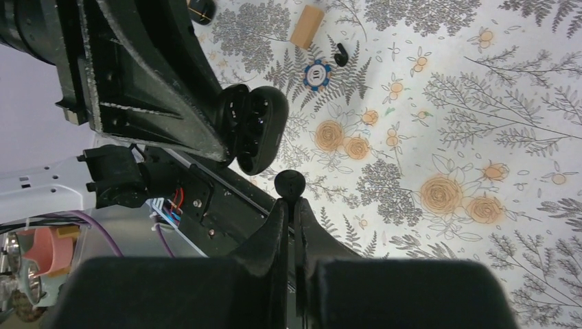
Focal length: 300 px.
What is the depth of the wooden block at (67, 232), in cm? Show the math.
Actual size ≈ 5.3 cm
Endpoints: (57, 232), (79, 232)
Apparent size = 79 - 57 = 22 px
Depth = focal length × actual size / apparent size = 300 × 5.3 / 22 = 72.3 cm
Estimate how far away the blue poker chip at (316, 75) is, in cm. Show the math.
Actual size ≈ 4.1 cm
Endpoints: (316, 91), (318, 60)
Apparent size = √((318 - 316)² + (91 - 60)²) = 31 px
Depth = focal length × actual size / apparent size = 300 × 4.1 / 31 = 39.7 cm
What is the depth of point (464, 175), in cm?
30.1
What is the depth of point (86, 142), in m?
0.703
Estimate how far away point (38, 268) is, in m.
0.750
